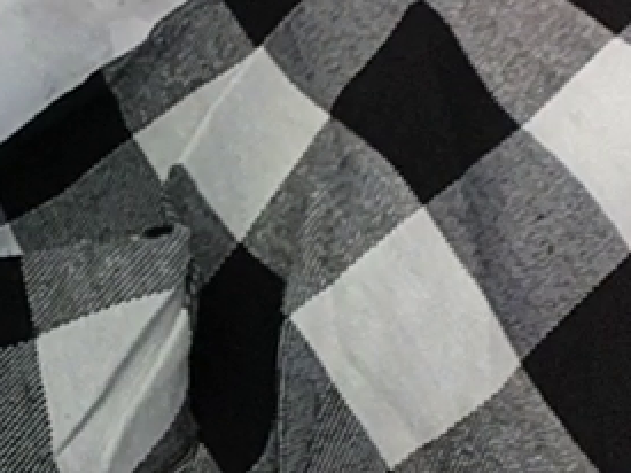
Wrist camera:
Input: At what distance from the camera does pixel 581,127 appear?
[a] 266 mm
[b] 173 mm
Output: [b] 173 mm
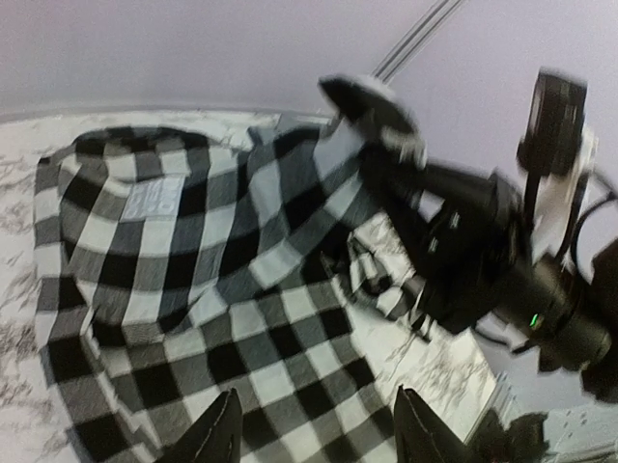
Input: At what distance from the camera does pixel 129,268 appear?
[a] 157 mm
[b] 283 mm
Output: [b] 283 mm
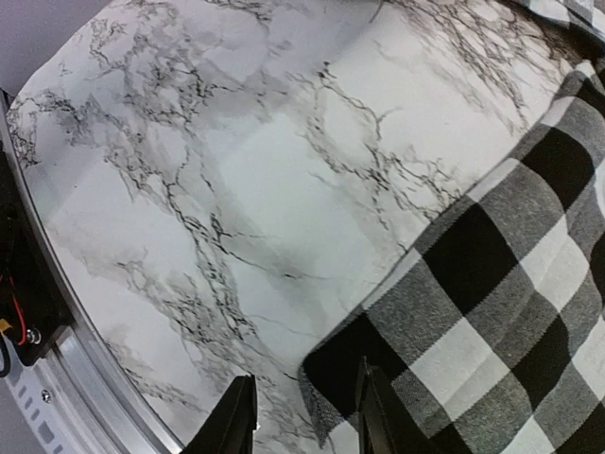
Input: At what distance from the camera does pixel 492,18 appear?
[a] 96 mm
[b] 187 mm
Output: [b] 187 mm
